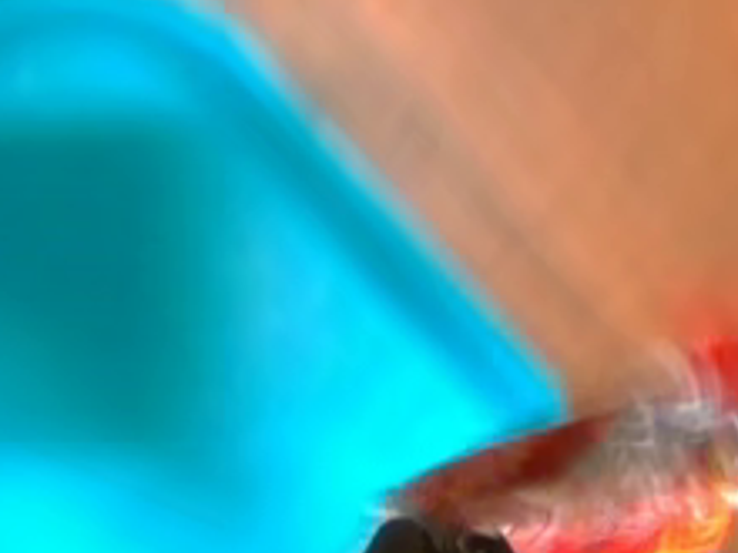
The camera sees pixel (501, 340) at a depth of 26.8 cm.
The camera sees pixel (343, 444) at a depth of 26.2 cm.
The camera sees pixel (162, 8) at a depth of 22.8 cm.
